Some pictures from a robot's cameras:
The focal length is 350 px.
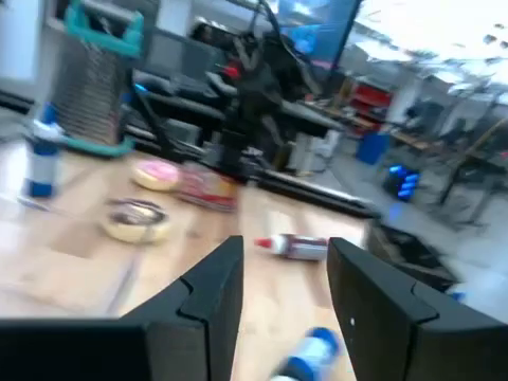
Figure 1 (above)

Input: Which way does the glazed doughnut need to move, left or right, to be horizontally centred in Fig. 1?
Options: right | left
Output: right
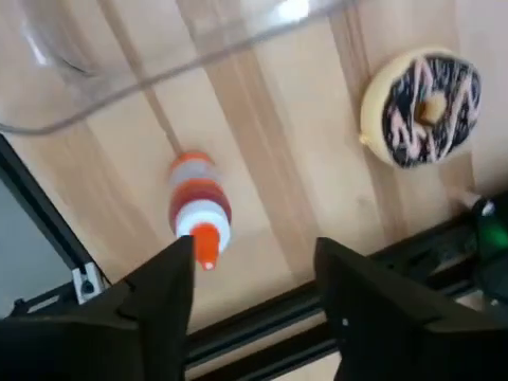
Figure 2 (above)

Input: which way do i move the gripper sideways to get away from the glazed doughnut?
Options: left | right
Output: left
